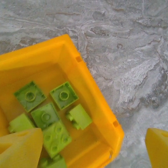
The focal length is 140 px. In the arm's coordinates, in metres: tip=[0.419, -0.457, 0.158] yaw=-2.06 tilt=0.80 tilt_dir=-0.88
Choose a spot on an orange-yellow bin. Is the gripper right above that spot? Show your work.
Orange-yellow bin: at (94, 98)
Where the gripper would land: (66, 129)
Offset right in the image ~ 0.025 m
Offset up in the image ~ 0.038 m
Image right, in the arm's axes = (cos(yaw), sin(yaw)) = (cos(-2.06), sin(-2.06)) = (-0.470, -0.883)
Image up, in the arm's axes = (-sin(yaw), cos(yaw)) = (0.883, -0.470)
Move = offset right * image right + offset up * image up = 0.025 * (-0.470, -0.883) + 0.038 * (0.883, -0.470) = (0.022, -0.040) m
Goal = tip + move = (0.419, -0.457) + (0.022, -0.040) = (0.441, -0.497) m
Distance to move = sqrt(0.022**2 + (-0.040)**2) = 0.046 m
Lined up (within 0.02 m)? 0.046 >= 0.02, so no
